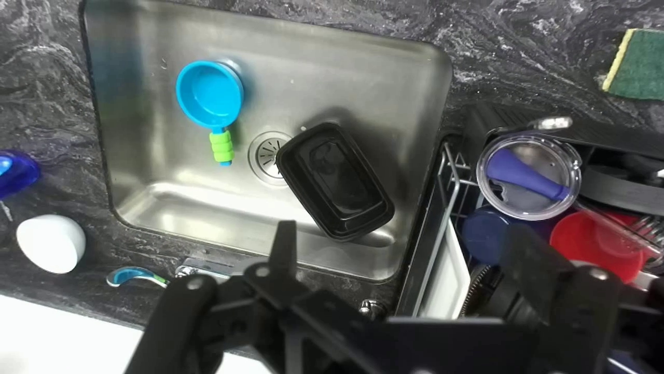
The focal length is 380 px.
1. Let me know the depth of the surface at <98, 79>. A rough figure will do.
Roughly 62 cm.
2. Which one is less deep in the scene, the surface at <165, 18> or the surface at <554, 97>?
The surface at <554, 97>.
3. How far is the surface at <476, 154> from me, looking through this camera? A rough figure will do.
Roughly 38 cm.
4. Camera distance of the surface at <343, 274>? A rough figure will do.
Roughly 68 cm.
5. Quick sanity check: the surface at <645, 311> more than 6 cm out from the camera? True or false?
True.
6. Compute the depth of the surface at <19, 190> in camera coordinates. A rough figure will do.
Roughly 69 cm.
